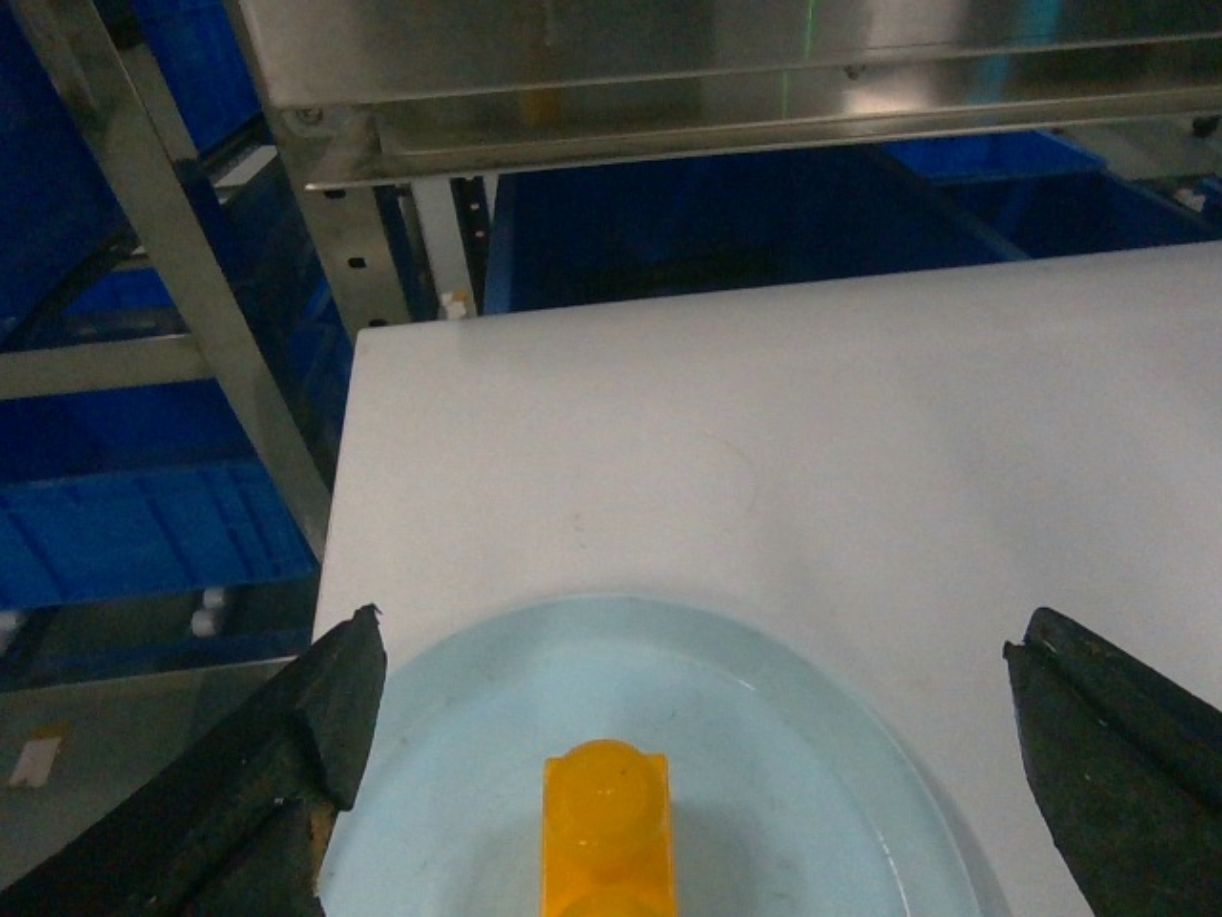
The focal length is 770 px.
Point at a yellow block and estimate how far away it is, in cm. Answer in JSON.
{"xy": [608, 837], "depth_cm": 16.6}
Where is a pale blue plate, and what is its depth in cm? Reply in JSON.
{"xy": [839, 698], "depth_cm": 23.2}
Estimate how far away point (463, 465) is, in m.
0.317
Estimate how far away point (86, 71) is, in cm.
37.4
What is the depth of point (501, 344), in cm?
36.9
